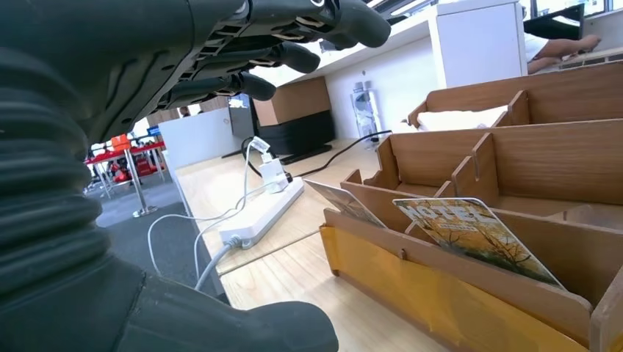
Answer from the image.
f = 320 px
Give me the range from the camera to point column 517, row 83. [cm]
24.1 centimeters from the camera.
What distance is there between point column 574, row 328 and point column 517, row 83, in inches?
My estimate is 7.4 inches.
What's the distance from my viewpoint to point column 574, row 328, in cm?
I'd estimate 11.7 centimeters.
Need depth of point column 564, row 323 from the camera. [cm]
Point column 564, row 323 sits about 12.0 centimeters away.
